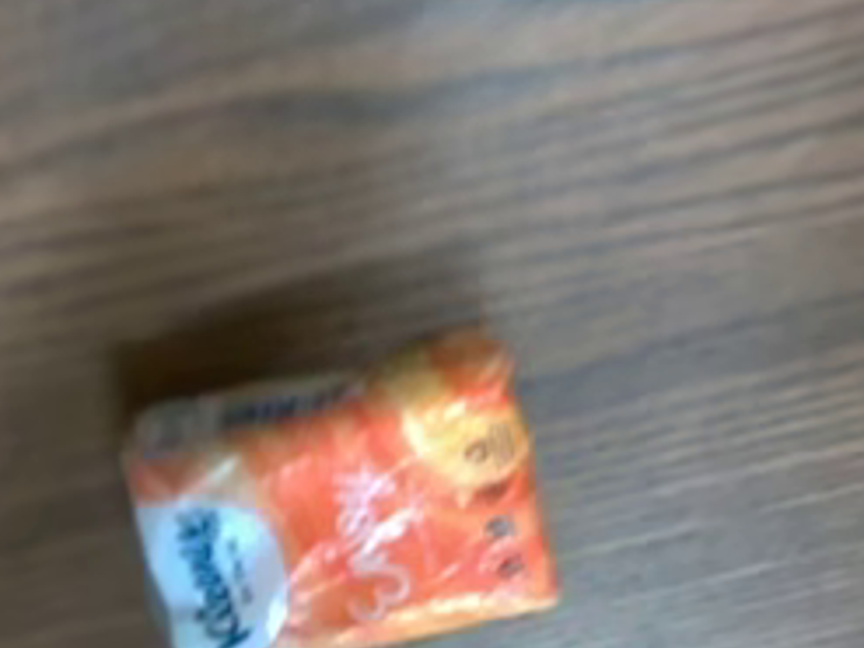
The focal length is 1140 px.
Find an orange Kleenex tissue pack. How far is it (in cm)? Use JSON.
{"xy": [334, 492], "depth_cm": 20.4}
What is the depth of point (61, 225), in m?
0.220
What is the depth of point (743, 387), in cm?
23.7
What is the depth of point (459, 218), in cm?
22.4
